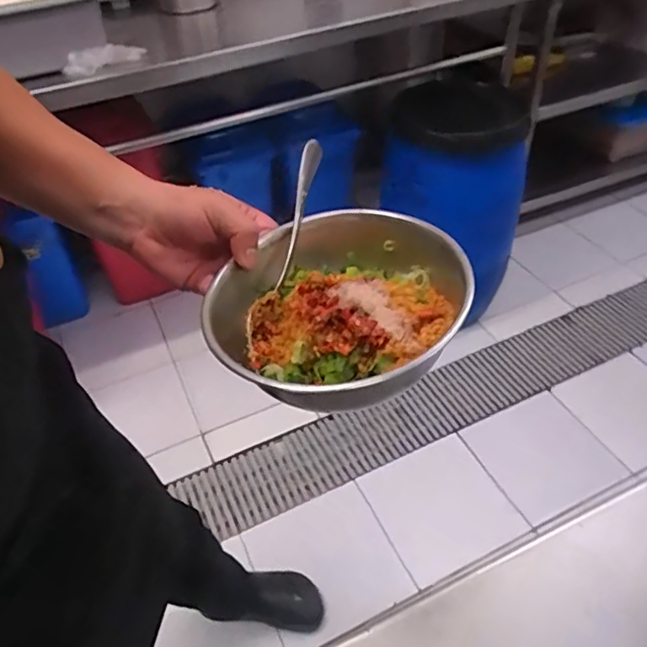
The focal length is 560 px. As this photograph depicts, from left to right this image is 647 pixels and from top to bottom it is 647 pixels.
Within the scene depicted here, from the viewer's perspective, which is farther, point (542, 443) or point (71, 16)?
point (542, 443)

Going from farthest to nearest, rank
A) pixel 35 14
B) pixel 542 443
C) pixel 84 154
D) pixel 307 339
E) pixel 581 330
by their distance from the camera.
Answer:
pixel 581 330 > pixel 542 443 > pixel 35 14 > pixel 84 154 > pixel 307 339

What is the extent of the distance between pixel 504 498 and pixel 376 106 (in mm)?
1094

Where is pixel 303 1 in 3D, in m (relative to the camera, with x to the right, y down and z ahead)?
(-0.052, -0.851, 1.473)

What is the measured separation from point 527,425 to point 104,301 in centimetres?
132.5

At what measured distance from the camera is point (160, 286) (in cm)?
182.7

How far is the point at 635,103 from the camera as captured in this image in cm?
174.2

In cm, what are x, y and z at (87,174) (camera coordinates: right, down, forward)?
(-17.4, -10.9, 41.0)

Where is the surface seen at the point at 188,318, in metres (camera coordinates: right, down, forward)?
(-0.444, -0.015, 1.829)

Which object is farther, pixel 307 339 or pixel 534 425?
pixel 534 425

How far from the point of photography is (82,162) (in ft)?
1.351

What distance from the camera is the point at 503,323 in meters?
1.721

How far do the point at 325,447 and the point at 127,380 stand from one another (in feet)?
1.933

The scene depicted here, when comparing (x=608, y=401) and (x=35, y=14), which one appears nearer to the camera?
(x=35, y=14)

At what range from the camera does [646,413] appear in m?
1.431

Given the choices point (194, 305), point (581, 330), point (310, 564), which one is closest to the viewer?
point (310, 564)

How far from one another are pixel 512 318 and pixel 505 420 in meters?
0.442

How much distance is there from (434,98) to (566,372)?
0.837m

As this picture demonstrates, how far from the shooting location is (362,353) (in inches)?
13.57

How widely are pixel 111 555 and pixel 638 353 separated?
148.7 cm

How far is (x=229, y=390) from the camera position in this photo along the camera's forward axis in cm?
155.1

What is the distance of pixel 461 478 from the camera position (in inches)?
53.00

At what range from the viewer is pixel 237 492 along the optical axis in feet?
4.463
